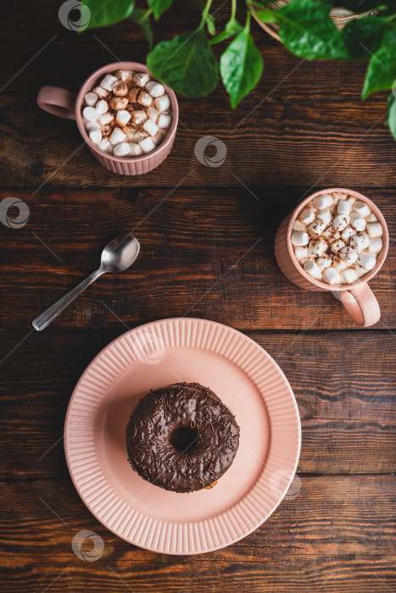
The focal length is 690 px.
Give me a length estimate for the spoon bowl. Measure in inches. 1.6
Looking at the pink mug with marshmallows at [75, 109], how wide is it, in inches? 3.4
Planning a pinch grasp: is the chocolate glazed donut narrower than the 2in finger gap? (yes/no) No
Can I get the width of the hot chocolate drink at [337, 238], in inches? 3.0
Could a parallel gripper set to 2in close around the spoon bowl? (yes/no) Yes
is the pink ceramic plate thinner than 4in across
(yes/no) No
